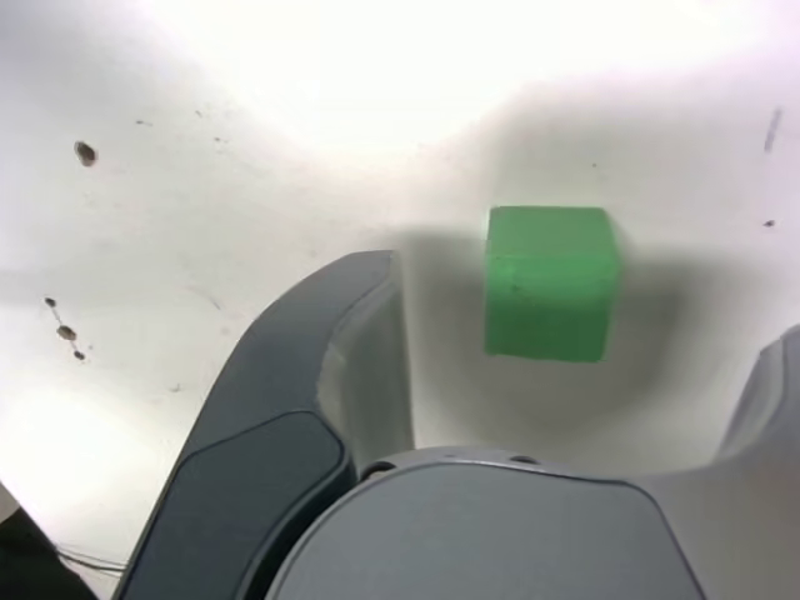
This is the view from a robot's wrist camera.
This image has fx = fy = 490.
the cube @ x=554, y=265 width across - 0.039 metres.
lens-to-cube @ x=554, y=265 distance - 0.147 metres.
